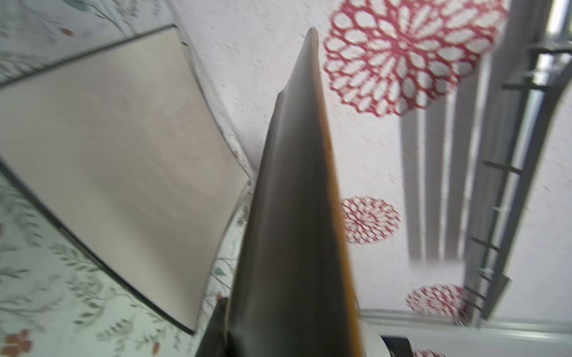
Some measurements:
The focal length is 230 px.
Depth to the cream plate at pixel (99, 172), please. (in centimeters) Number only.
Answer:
16.3
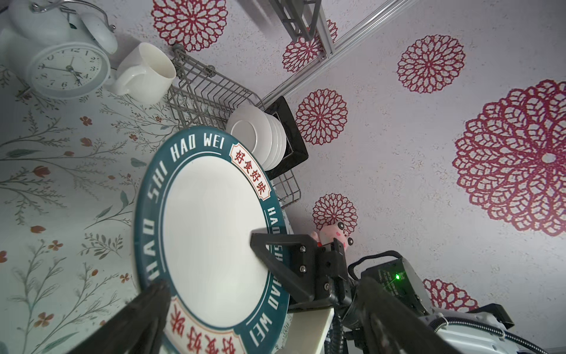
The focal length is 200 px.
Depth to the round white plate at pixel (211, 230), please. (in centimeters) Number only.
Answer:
16.2
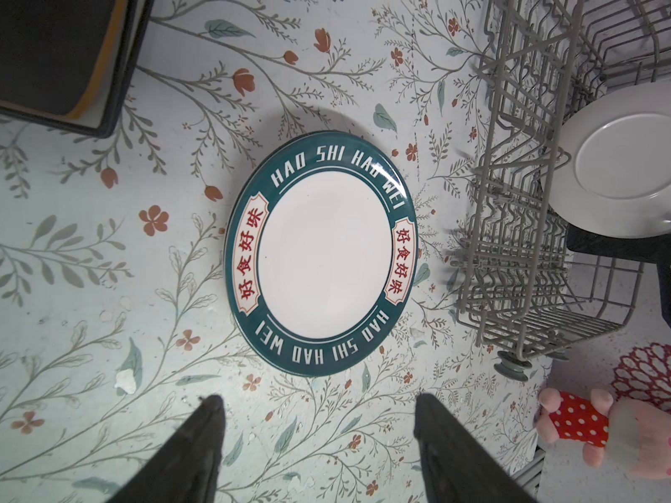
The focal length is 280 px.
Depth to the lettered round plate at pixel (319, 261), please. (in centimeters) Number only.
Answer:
22.6
